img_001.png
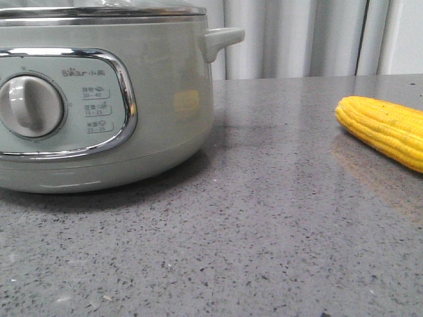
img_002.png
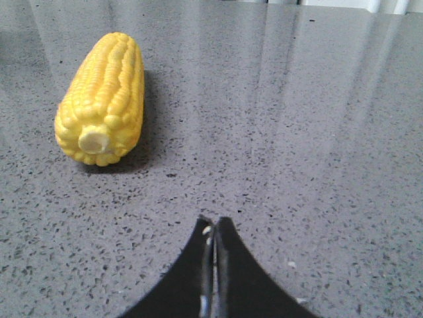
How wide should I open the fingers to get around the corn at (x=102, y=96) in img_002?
The corn at (x=102, y=96) in img_002 is approximately 2.1in in width.
